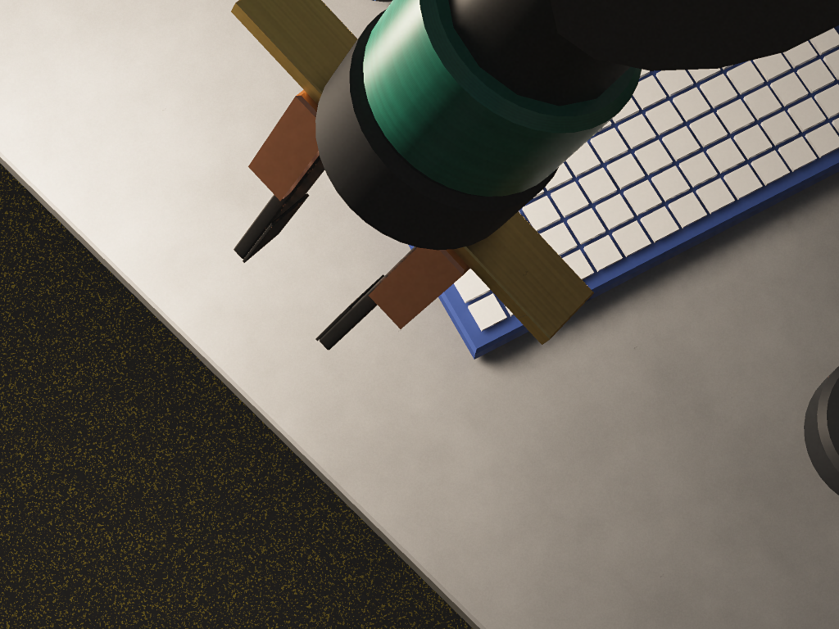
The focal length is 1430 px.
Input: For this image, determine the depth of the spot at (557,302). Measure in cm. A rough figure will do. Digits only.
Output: 42
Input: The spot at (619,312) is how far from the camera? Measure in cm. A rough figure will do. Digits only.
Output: 83
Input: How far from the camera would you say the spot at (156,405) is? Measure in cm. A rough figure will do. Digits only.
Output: 174
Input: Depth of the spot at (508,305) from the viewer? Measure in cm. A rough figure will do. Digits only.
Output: 42
